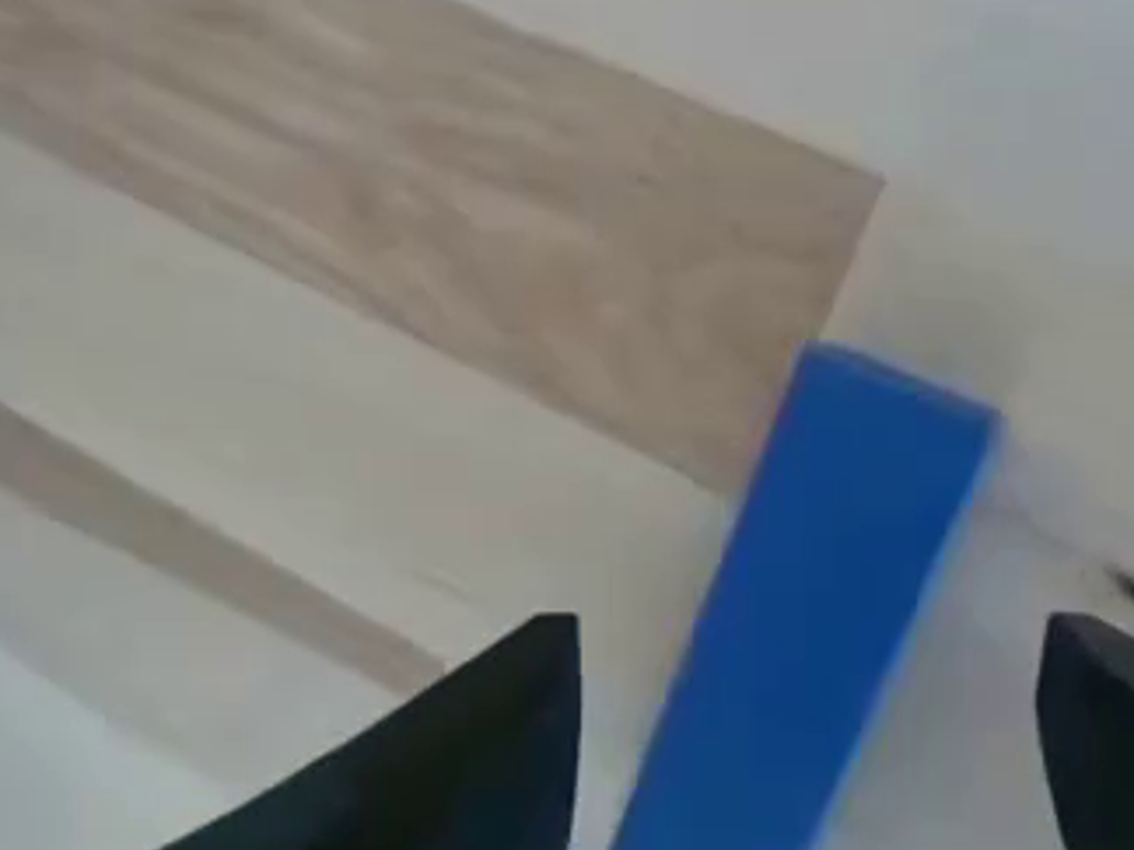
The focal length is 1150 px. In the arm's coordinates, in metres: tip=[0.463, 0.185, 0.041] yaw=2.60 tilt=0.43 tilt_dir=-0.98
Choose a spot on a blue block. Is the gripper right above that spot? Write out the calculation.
Blue block: pixel (876, 449)
Spot straight below the gripper: (887, 597)
Error right in the image ≈ -0.002 m
Error up in the image ≈ 0.016 m
Image right, in the arm's axes = (cos(yaw), sin(yaw)) = (cos(2.60), sin(2.60)) = (-0.857, 0.516)
Image up, in the arm's axes = (-sin(yaw), cos(yaw)) = (-0.516, -0.857)
Move = error right * image right + error up * image up = -0.002 * (-0.857, 0.516) + 0.016 * (-0.516, -0.857) = (-0.007, -0.015) m
New position = tip + move = (0.463, 0.185) + (-0.007, -0.015) = (0.456, 0.170) m
Length of the move = sqrt((-0.007)^2 + (-0.015)^2) = 0.017 m
Lined up (within 0.02 m)? 0.017 < 0.02, so yes
